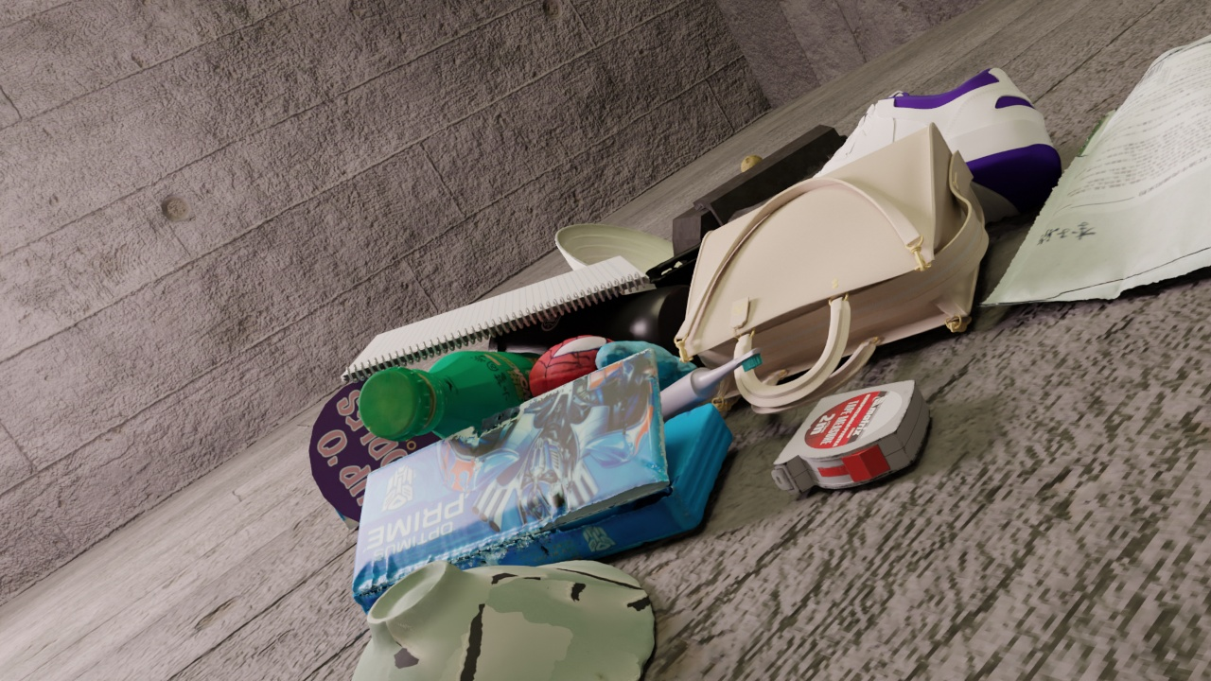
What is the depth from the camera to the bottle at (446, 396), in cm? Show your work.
Edges: (358, 406), (534, 362)
Physical size across the view ≈ 13.0 cm
Apparent size = √((534 - 358)² + (406 - 362)²) = 181 px
Focal length ≈ 870 px
Distance from the camera = focal length × physical size / apparent size = 870 × 13.0 / 181 = 62.5 cm
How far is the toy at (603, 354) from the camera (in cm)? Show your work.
Edges: (528, 377), (696, 366)
Physical size across the view ≈ 11.8 cm
Apparent size = √((696 - 528)² + (377 - 366)²) = 168 px
Distance from the camera = focal length × physical size / apparent size = 870 × 11.8 / 168 = 61.1 cm
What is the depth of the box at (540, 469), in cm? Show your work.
Edges: (356, 546), (731, 433)
Physical size across the view ≈ 23.1 cm
Apparent size = √((731 - 356)² + (546 - 433)²) = 392 px
Distance from the camera = focal length × physical size / apparent size = 870 × 23.1 / 392 = 51.3 cm
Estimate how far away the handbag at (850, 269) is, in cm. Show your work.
Edges: (677, 348), (981, 208)
Physical size across the view ≈ 20.6 cm
Apparent size = √((981 - 677)² + (348 - 208)²) = 335 px
Distance from the camera = focal length × physical size / apparent size = 870 × 20.6 / 335 = 53.5 cm
